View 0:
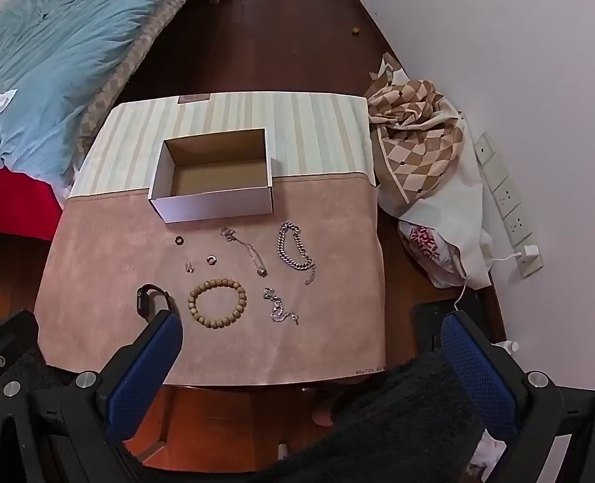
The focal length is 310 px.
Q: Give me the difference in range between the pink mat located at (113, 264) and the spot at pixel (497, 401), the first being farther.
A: 369 mm
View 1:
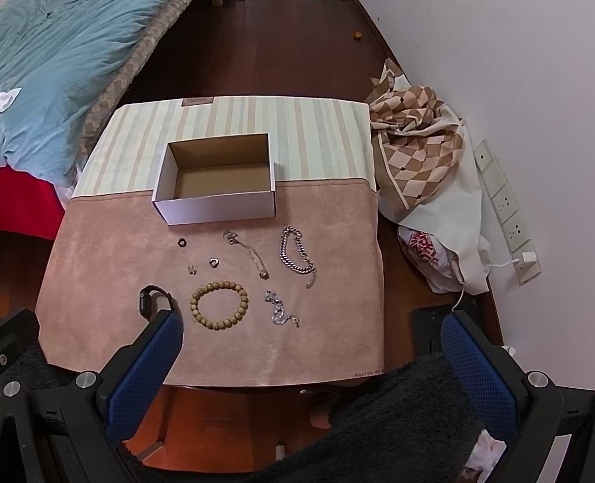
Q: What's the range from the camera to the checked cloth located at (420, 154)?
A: 874 mm
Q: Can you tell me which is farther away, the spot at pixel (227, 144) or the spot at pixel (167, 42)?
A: The spot at pixel (167, 42)
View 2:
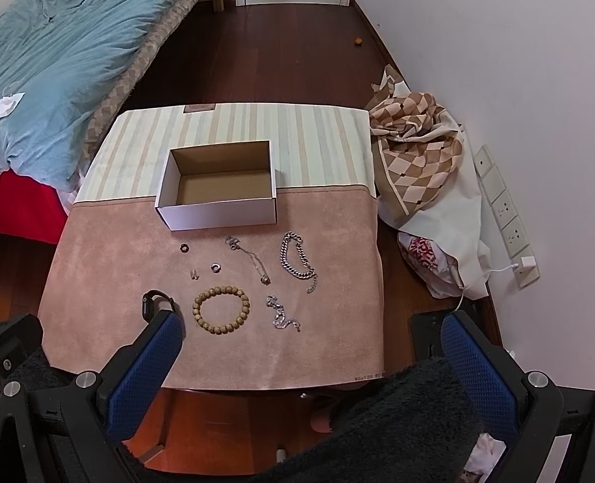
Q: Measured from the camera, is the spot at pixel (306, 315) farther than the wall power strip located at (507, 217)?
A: No
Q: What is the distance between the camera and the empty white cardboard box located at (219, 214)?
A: 454 mm
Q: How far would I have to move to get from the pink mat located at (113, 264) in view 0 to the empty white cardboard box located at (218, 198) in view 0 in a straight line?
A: 209 mm
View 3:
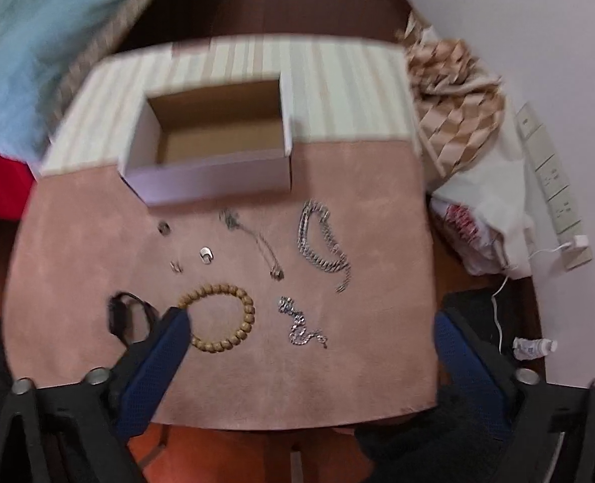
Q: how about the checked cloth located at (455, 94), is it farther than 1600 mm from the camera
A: No
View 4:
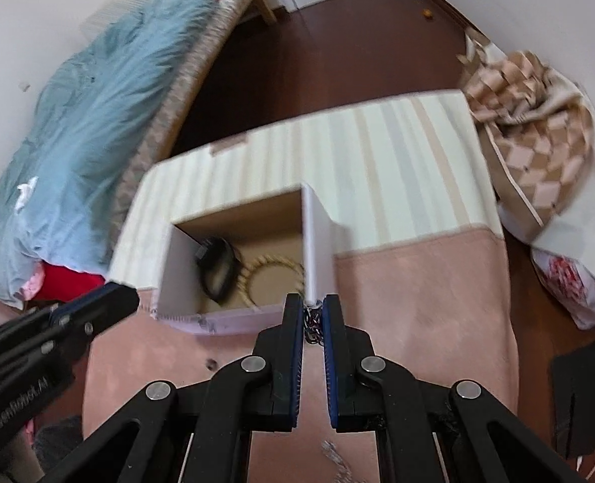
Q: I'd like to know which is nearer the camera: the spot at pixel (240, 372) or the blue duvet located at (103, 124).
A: The spot at pixel (240, 372)
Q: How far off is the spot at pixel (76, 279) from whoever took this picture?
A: 625 mm
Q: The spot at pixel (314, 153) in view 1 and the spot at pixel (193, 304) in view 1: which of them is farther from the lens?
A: The spot at pixel (314, 153) in view 1
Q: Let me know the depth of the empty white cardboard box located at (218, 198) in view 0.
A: 427 mm
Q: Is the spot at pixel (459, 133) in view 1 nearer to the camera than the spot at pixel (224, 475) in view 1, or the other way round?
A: The spot at pixel (224, 475) in view 1
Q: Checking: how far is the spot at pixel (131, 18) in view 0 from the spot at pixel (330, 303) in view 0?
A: 1011 mm
